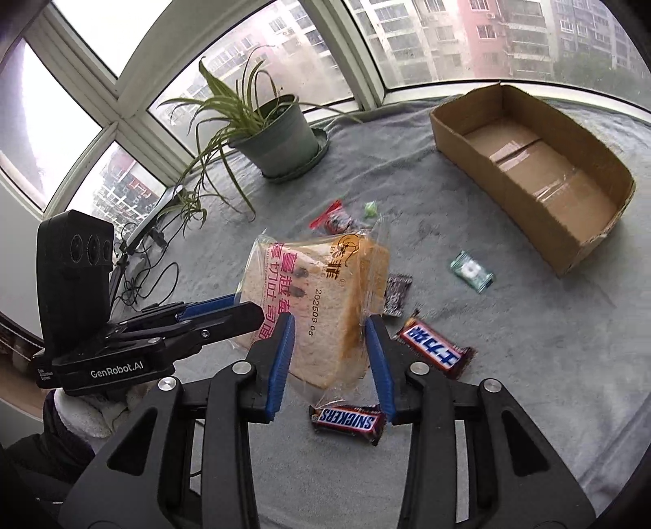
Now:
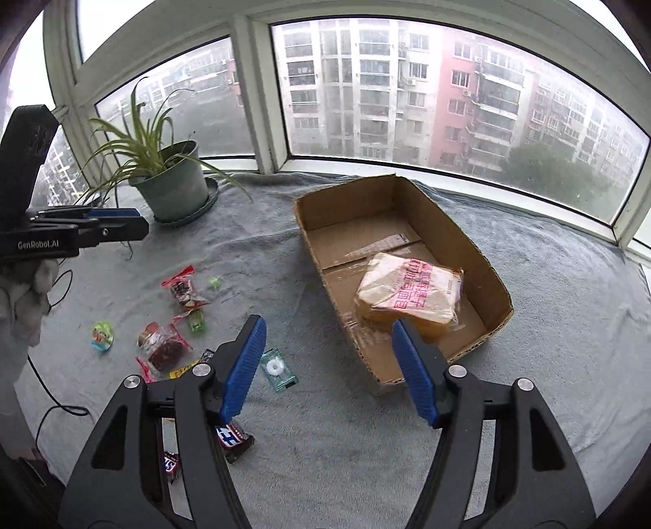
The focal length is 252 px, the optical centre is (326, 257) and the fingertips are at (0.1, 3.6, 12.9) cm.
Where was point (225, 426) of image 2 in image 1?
[440, 346]
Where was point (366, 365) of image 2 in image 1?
[566, 231]
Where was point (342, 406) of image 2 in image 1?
[539, 293]
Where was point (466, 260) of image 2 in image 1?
[585, 147]
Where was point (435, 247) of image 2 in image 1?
[555, 142]
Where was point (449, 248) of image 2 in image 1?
[568, 141]
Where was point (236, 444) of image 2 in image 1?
[455, 362]
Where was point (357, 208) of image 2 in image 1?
[479, 117]
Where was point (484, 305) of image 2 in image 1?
[610, 186]
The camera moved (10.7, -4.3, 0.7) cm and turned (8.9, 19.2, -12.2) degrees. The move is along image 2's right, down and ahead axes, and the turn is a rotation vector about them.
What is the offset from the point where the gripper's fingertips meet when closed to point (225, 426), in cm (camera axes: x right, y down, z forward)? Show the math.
In image 1: (440, 346)
Lens distortion: too large to triangulate
Depth by eye ≈ 18.2 cm
Right of the camera ≈ -9.6 cm
Down from the camera ≈ 15.9 cm
From the fingertips = (right, down, depth) - fingertips = (-9.6, 15.9, 18.2) - (0.1, 3.6, 12.9) = (-9.7, 12.3, 5.3) cm
Would closing now pinch that exact spot? no
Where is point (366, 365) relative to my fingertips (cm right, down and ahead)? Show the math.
In image 1: (566, 231)
Lens distortion: too large to triangulate
Depth by eye ≈ 17.8 cm
Right of the camera ≈ 3.0 cm
Down from the camera ≈ 8.3 cm
From the fingertips = (right, down, depth) - fingertips = (3.0, 8.3, 17.8) - (0.1, 3.6, 12.9) = (2.9, 4.7, 4.9) cm
Would closing now pinch that exact spot? no
